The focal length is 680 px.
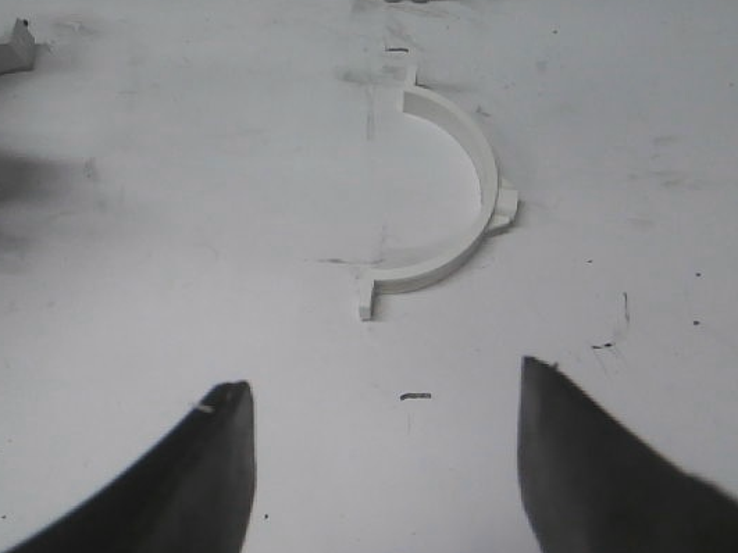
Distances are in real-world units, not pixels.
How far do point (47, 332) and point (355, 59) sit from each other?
9.15 inches

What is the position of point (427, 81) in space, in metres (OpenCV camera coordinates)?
(0.035, -0.119, 0.410)

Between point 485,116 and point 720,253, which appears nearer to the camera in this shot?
point 720,253

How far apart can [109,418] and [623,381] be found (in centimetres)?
25.1

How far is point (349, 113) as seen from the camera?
402mm

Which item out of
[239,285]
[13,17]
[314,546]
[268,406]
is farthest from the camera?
[13,17]

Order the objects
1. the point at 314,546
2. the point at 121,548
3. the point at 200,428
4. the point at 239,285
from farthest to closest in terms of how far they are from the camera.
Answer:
the point at 239,285, the point at 314,546, the point at 200,428, the point at 121,548

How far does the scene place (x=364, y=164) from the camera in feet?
1.28

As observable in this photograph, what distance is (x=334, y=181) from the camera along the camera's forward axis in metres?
0.39

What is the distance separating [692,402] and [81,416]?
0.30 m

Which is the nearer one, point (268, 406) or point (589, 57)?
point (268, 406)

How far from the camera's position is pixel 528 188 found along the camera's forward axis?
38.2 cm

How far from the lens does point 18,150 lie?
1.287 ft

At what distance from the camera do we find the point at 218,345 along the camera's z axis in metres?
0.35

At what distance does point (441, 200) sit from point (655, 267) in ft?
0.39

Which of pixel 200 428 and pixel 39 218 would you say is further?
pixel 39 218

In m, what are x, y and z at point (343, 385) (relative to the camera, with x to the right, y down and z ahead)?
(-0.012, 0.054, 0.342)

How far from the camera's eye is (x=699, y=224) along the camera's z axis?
373 millimetres

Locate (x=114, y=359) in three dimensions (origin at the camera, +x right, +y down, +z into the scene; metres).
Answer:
(-0.127, 0.041, 0.347)

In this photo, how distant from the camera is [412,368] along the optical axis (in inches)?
13.57

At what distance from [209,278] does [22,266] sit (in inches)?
3.86

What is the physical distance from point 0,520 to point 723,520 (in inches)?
13.04

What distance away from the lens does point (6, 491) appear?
325 mm
